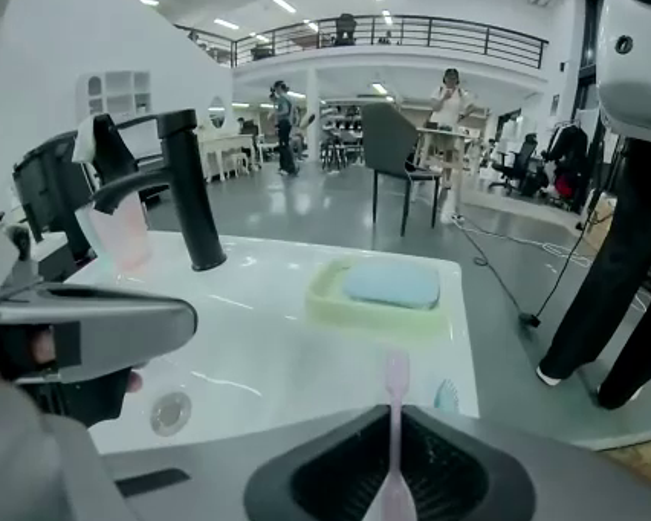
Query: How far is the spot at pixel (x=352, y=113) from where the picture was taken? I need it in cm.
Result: ~533.4 centimeters.
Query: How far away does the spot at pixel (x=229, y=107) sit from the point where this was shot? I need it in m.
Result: ~4.357 meters.
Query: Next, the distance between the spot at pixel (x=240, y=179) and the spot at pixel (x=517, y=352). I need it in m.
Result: ~4.465 meters.
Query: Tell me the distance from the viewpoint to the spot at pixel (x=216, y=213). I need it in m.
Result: ~2.381 meters.
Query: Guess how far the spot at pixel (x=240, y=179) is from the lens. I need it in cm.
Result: ~409.2 centimeters.
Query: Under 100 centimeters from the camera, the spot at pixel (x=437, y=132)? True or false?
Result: False.
